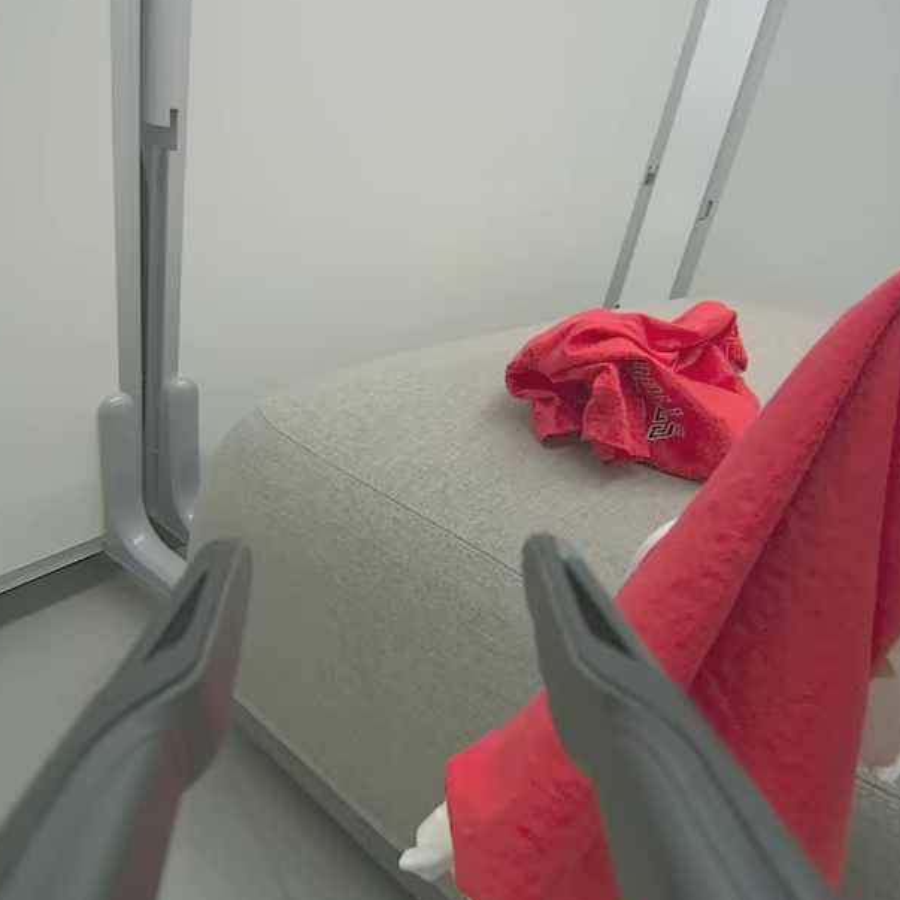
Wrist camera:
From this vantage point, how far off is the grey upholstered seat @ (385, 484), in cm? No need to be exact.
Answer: 45 centimetres
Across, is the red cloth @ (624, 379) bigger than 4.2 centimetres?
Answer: yes
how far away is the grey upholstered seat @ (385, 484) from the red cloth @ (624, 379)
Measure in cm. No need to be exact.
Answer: 16 centimetres
